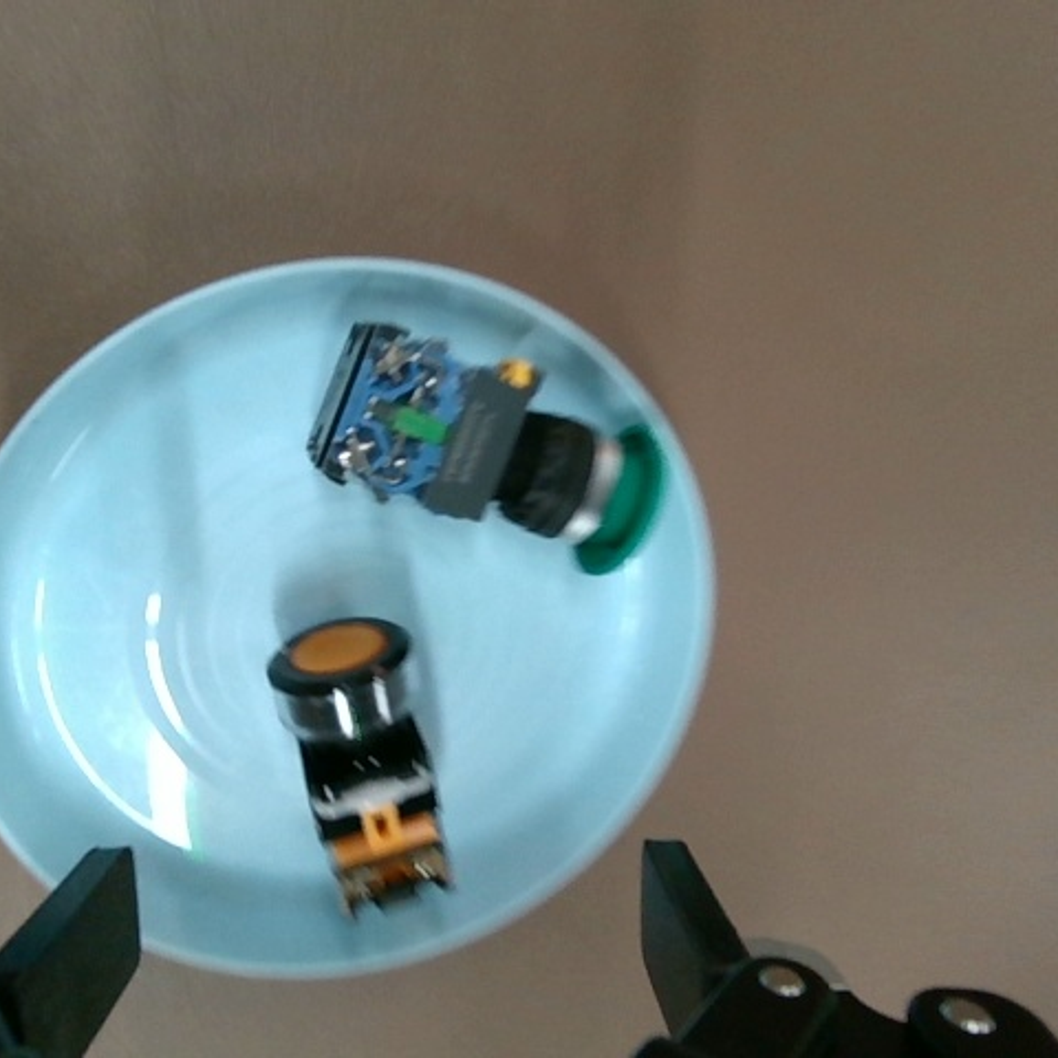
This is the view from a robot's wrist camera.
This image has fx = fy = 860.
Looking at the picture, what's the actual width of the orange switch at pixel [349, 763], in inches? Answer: 1.1 in
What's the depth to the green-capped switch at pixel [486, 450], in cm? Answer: 18.3 cm
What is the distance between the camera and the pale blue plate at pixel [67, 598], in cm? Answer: 20.0 cm
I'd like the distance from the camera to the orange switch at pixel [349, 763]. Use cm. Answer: 20.1 cm
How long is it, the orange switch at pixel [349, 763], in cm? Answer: 7.3 cm
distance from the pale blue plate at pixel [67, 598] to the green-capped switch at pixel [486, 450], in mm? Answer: 104 mm
